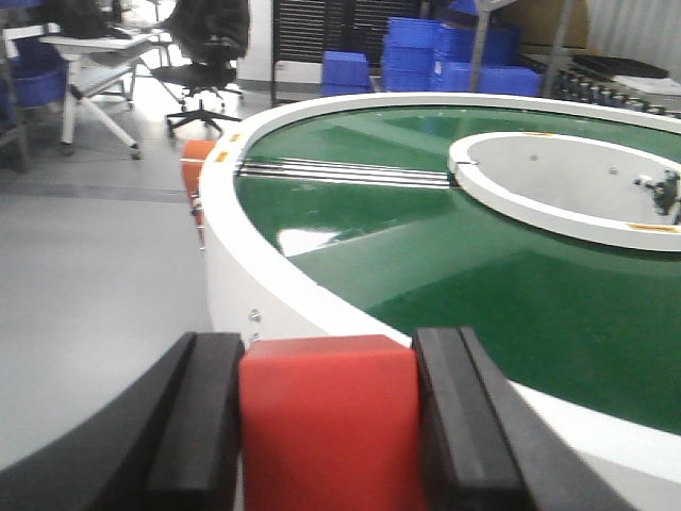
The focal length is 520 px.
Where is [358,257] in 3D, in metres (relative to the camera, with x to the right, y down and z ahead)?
(0.048, 0.040, 0.837)

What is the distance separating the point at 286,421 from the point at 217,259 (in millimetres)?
734

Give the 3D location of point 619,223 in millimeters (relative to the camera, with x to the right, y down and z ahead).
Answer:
(506, -16, 917)

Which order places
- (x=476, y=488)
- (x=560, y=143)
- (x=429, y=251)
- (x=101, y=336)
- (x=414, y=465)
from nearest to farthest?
(x=476, y=488) < (x=414, y=465) < (x=429, y=251) < (x=560, y=143) < (x=101, y=336)

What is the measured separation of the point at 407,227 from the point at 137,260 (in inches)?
69.17

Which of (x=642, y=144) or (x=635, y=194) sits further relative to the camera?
(x=642, y=144)

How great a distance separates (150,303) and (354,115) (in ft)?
3.602

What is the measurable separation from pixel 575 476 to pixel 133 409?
0.068m

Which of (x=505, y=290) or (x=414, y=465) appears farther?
(x=505, y=290)

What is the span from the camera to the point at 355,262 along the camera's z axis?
0.819m

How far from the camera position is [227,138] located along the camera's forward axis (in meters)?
1.221

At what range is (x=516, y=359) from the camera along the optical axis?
0.628 metres

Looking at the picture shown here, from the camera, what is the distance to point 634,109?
95.08 inches

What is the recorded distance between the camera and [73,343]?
6.038 ft

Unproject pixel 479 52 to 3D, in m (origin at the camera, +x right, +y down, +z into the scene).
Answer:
(0.753, -0.896, 2.630)

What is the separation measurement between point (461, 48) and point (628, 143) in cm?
202.4

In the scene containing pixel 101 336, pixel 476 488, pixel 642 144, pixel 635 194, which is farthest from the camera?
pixel 101 336

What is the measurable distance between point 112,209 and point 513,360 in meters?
2.651

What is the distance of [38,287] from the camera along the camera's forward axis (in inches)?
84.09

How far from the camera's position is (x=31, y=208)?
9.235ft

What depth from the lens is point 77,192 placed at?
10.005 feet

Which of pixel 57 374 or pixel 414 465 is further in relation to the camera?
pixel 57 374

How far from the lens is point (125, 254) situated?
2.418m
